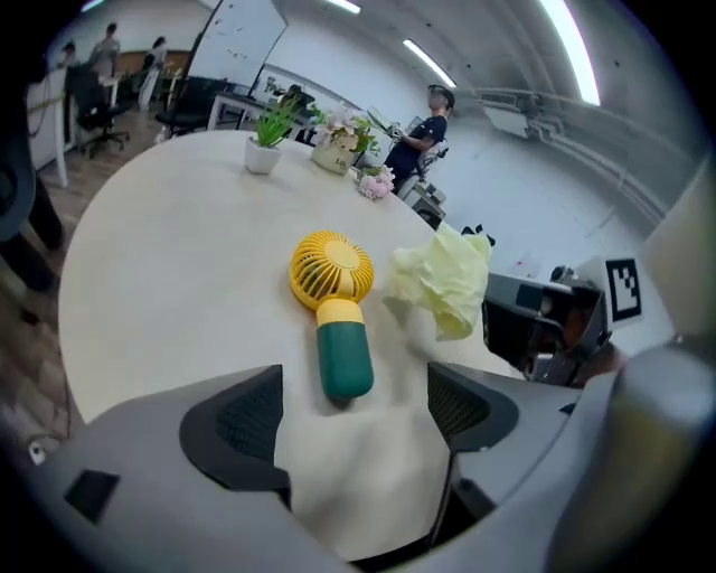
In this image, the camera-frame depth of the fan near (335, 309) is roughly 123 millimetres.
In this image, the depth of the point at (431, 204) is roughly 3099 millimetres.
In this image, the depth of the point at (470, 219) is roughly 2648 millimetres.
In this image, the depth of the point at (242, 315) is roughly 115 millimetres.
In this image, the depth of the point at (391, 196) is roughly 700 millimetres.
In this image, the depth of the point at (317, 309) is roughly 137 millimetres.
